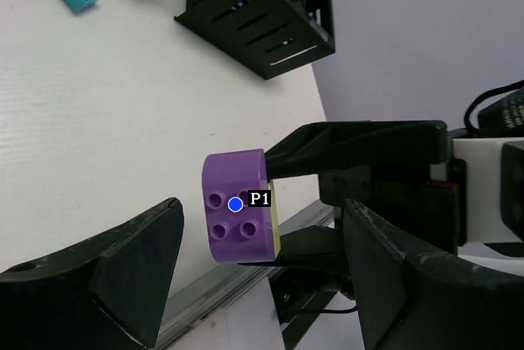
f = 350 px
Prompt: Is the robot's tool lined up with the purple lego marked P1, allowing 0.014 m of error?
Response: no

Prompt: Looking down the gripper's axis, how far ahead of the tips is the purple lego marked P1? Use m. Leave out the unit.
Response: 0.018

